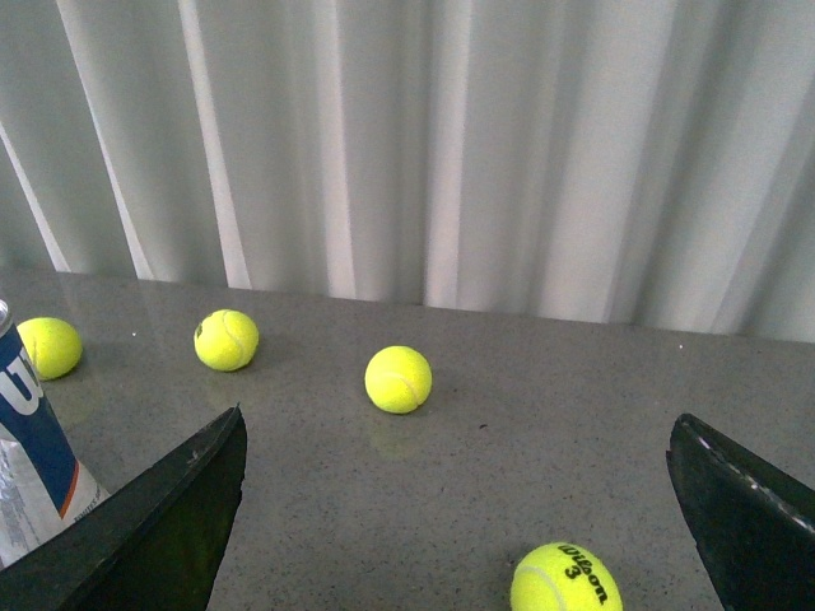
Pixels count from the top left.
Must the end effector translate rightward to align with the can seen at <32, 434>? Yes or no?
no
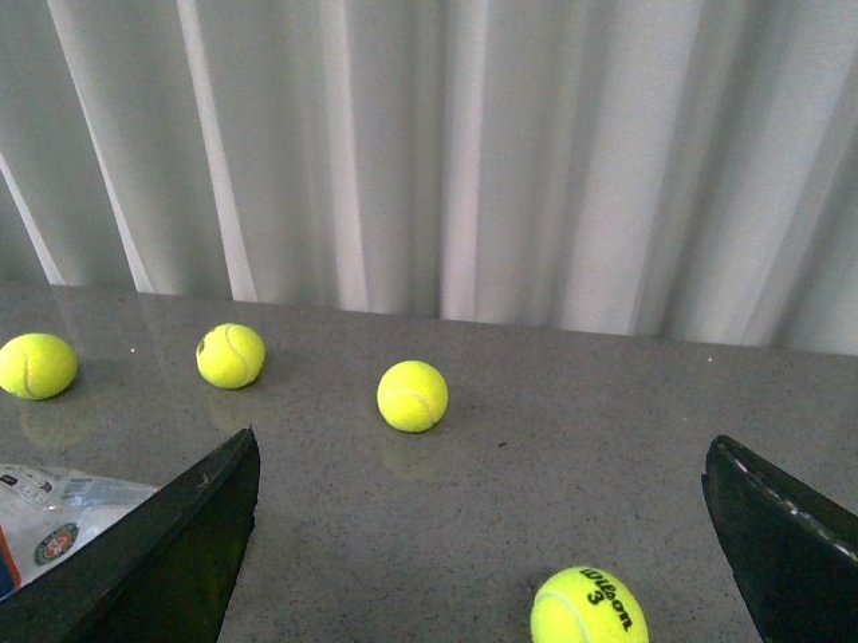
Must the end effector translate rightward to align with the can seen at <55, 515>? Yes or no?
no
